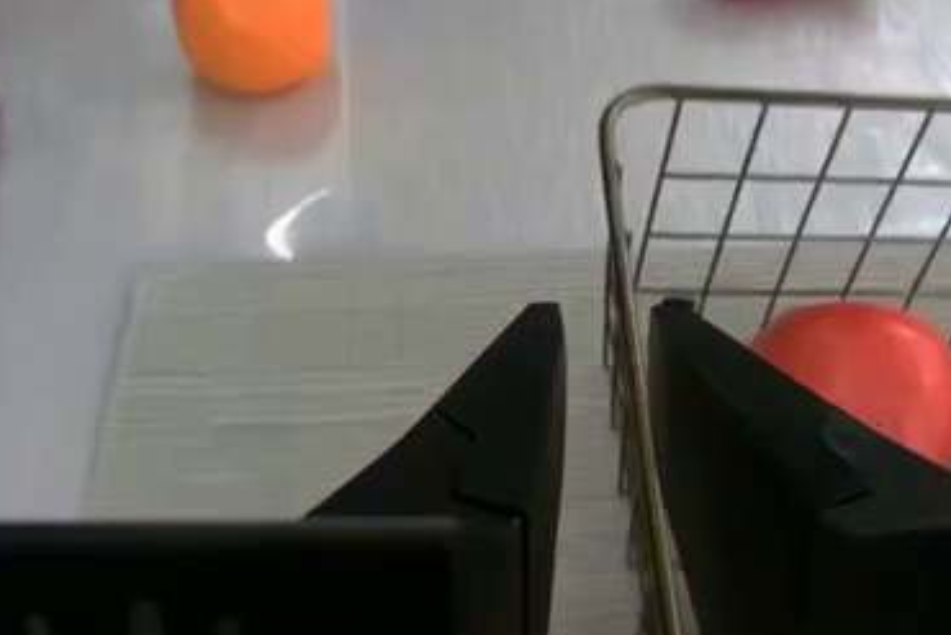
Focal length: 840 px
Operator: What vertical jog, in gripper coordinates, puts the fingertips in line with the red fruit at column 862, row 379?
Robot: Down: 9.1 centimetres.
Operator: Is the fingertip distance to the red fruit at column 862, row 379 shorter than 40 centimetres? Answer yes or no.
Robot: Yes.
